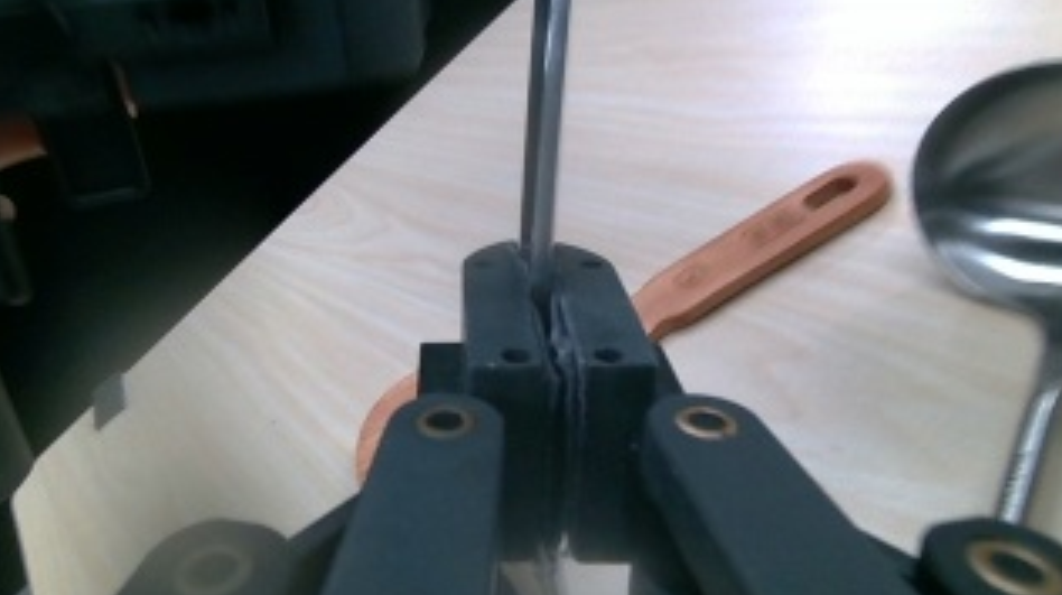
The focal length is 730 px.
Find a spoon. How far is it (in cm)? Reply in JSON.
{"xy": [1053, 183], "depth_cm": 19.0}
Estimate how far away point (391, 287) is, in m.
0.370
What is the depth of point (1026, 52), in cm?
26.5
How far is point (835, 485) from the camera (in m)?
0.193
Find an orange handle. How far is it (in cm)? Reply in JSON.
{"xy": [767, 240], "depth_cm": 25.4}
